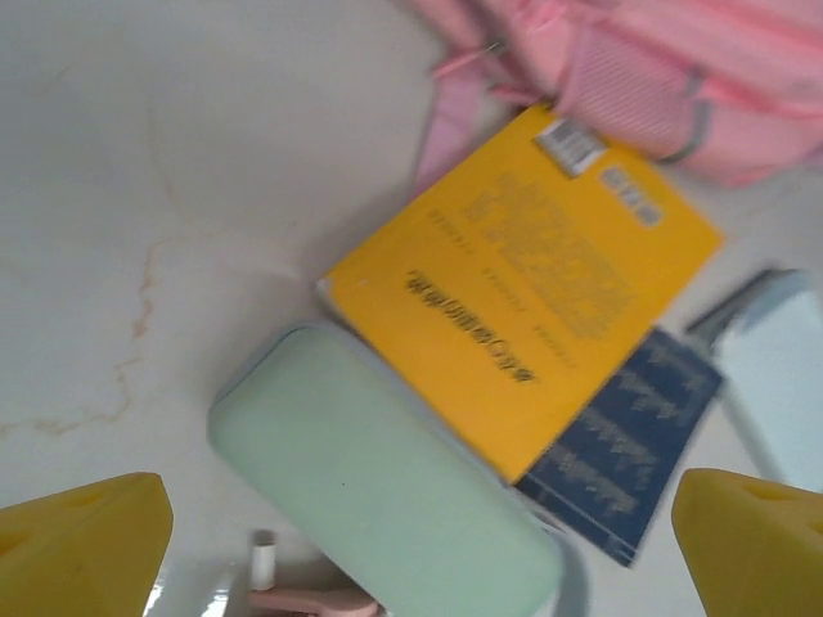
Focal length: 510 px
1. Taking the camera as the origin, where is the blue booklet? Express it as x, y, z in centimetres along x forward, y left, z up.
(28.4, -10.7, -9.7)
